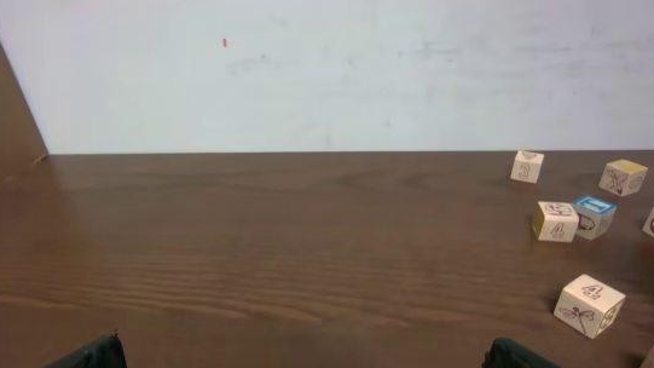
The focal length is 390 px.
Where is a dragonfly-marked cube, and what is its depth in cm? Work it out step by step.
Position in the image: (590, 300)
Opposite edges: (576, 329), (600, 282)
Span in the image = sqrt((600 - 576)^2 + (329 - 282)^2) = 53 px
Physical span ≈ 3.9 cm
Distance from the camera = focal length * physical span / span in the image = 390 * 3.9 / 53 = 28.7 cm
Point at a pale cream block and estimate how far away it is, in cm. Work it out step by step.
Position in the image: (623, 176)
Opposite edges: (616, 194), (629, 161)
Span in the image = sqrt((629 - 616)^2 + (194 - 161)^2) = 35 px
Physical span ≈ 3.9 cm
Distance from the camera = focal length * physical span / span in the image = 390 * 3.9 / 35 = 43.5 cm
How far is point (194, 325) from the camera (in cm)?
32.8
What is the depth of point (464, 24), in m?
0.497
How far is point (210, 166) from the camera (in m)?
0.601
